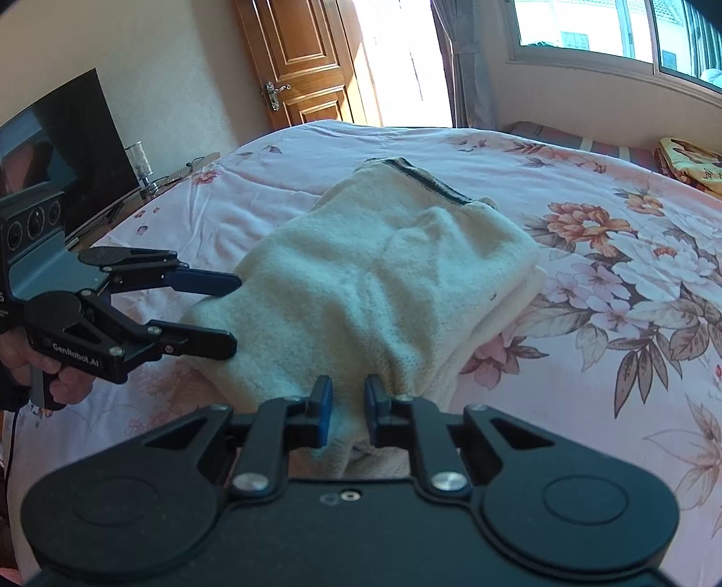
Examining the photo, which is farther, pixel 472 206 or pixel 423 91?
pixel 423 91

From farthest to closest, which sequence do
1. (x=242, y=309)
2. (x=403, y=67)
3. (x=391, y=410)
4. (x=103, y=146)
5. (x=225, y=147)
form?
(x=403, y=67), (x=225, y=147), (x=103, y=146), (x=242, y=309), (x=391, y=410)

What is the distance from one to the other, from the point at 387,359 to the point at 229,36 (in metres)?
2.323

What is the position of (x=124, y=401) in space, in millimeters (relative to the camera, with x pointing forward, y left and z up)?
(227, 191, -76)

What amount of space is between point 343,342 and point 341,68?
2520mm

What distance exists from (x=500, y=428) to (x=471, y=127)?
2.029 meters

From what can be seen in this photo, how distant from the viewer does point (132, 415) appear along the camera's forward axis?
21.4 centimetres

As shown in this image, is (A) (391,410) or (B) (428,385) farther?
(B) (428,385)

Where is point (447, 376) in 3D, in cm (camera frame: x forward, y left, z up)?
(16.9, -4.9, -3.4)

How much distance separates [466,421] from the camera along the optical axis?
0.280 feet

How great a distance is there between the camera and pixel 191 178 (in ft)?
1.964

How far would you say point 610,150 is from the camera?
1.141 meters

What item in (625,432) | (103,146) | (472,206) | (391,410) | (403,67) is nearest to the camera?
(391,410)

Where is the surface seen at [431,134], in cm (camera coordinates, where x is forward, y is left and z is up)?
(56.6, -14.8, 33.1)

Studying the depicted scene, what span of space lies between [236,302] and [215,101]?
2.058 meters

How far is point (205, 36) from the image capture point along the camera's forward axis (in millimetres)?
1394

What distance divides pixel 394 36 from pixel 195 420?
397.7 centimetres

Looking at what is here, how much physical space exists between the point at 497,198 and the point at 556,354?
22.3 centimetres

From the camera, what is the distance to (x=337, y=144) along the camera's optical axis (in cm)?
62.1

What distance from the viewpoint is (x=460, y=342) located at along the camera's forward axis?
0.568 ft

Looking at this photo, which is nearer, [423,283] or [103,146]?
[423,283]

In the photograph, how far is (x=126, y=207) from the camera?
1329 millimetres

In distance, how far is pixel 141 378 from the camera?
24.2cm
